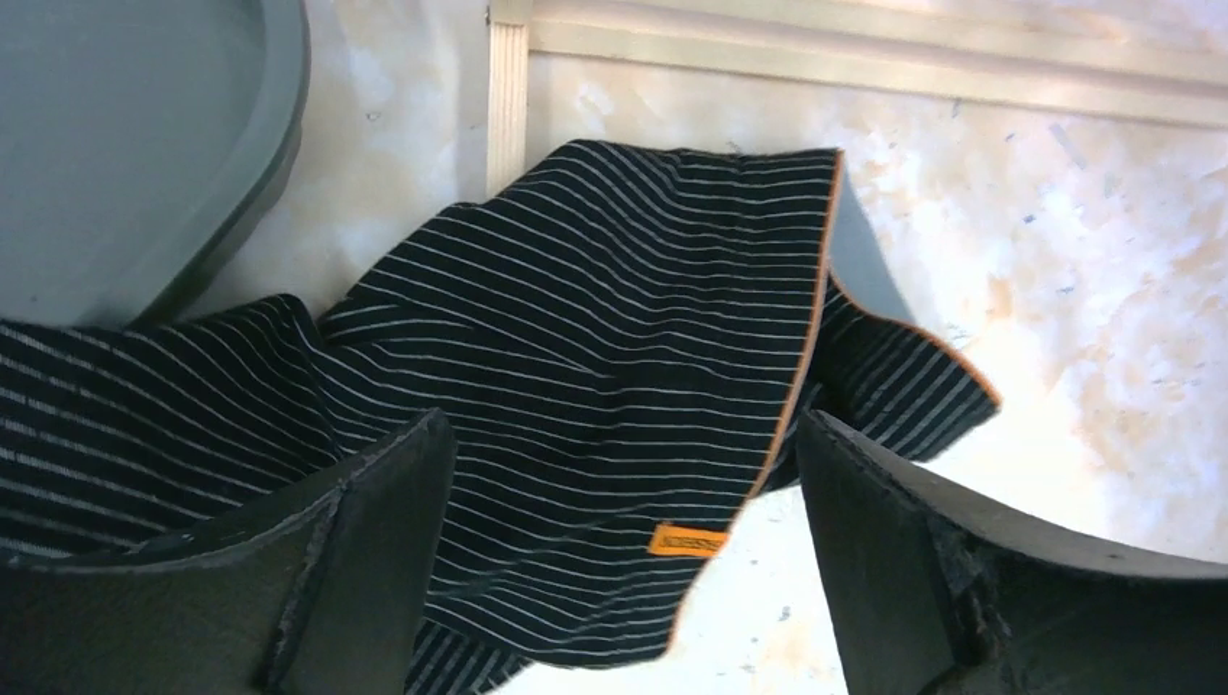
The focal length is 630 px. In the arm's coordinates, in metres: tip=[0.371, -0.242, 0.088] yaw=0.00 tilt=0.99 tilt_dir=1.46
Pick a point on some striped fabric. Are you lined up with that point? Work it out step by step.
Striped fabric: at (590, 312)
Spot straight below the gripper: (607, 427)
Gap right in the picture ≈ -0.005 m
Gap up in the picture ≈ 0.033 m
Picture right, in the arm's axes = (cos(yaw), sin(yaw)) = (cos(0.00), sin(0.00)) = (1.000, 0.000)
Picture up, in the arm's axes = (-sin(yaw), cos(yaw)) = (0.000, 1.000)
Move = gap right · picture right + gap up · picture up = -0.005 · (1.000, 0.000) + 0.033 · (0.000, 1.000) = (-0.005, 0.033) m
Target = tip + move = (0.371, -0.242) + (-0.005, 0.033) = (0.366, -0.209) m
Length of the move = √((-0.005)² + 0.033²) = 0.033 m
Lined up (within 0.02 m)? 0.033 ≥ 0.02, so no
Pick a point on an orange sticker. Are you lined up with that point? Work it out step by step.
Orange sticker: at (679, 542)
Spot straight below the gripper: (607, 427)
Gap right in the picture ≈ 0.024 m
Gap up in the picture ≈ -0.035 m
Picture right, in the arm's axes = (cos(yaw), sin(yaw)) = (cos(0.00), sin(0.00)) = (1.000, 0.000)
Picture up, in the arm's axes = (-sin(yaw), cos(yaw)) = (0.000, 1.000)
Move = gap right · picture right + gap up · picture up = 0.024 · (1.000, 0.000) + (-0.035) · (0.000, 1.000) = (0.024, -0.035) m
Target = tip + move = (0.371, -0.242) + (0.024, -0.035) = (0.395, -0.277) m
Length of the move = √(0.024² + (-0.035)²) = 0.042 m
Lined up (within 0.02 m)? 0.042 ≥ 0.02, so no
